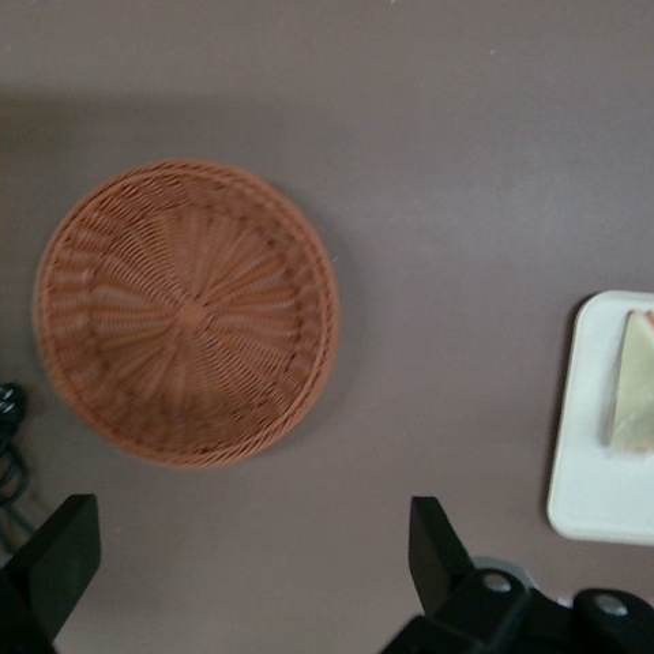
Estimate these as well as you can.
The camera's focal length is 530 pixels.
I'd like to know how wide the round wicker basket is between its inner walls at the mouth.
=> about 0.276 metres
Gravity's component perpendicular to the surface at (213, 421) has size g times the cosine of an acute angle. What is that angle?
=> about 36°
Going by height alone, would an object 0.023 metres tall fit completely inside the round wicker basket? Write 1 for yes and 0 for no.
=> 1
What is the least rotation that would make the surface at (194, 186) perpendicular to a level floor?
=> about 37°
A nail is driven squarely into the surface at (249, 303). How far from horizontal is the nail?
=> about 86°
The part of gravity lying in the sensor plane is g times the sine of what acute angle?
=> about 7°
